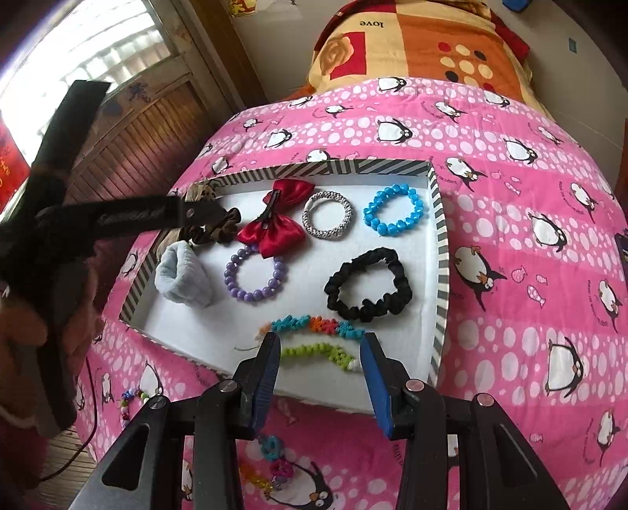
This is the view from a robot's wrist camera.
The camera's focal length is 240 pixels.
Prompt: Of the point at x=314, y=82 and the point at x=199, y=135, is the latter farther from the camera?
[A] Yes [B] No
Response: [A] Yes

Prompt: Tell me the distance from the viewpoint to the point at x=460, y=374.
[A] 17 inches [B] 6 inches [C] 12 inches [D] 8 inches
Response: [B] 6 inches

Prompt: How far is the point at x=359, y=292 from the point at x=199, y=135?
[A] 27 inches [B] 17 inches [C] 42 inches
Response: [A] 27 inches

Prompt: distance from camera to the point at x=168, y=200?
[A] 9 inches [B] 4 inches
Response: [B] 4 inches

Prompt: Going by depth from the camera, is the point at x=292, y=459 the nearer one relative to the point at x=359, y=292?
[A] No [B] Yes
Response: [B] Yes

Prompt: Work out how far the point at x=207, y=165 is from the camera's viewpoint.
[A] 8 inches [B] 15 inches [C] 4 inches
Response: [B] 15 inches

